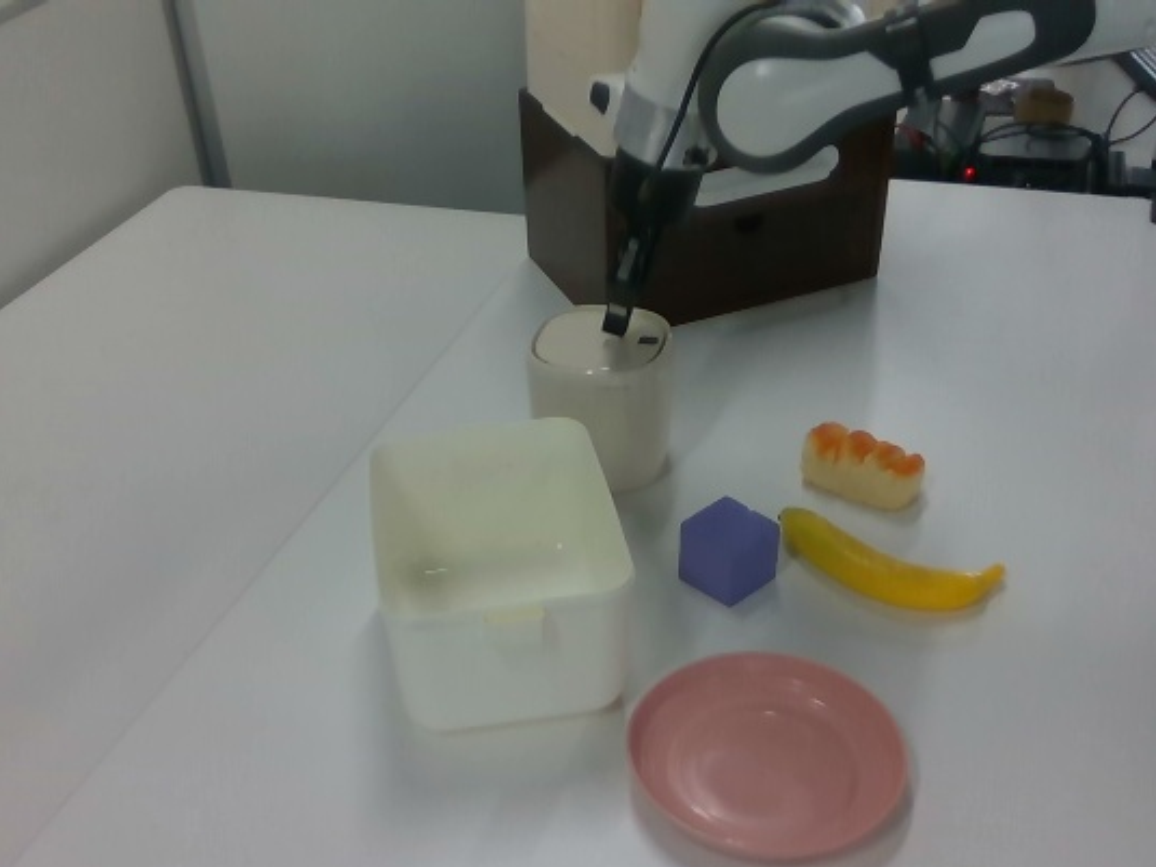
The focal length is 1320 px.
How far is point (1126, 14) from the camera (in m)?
0.841
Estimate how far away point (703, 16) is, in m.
0.972
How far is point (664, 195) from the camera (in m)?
1.073
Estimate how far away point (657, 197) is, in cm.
107.5
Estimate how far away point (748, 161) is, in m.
0.938
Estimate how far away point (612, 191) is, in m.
1.098
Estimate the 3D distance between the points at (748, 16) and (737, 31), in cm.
1.3
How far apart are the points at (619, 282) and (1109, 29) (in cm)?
40.8
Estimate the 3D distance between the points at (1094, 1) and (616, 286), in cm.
41.7
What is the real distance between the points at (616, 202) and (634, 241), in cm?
3.5
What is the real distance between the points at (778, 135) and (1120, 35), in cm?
22.2
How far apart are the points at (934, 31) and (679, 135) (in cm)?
22.8
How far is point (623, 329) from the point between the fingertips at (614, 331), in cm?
1.4
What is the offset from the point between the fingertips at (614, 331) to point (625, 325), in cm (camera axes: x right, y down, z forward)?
0.9, -0.4, -1.5
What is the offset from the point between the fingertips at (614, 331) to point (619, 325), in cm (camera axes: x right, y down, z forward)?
0.2, -0.3, -2.1
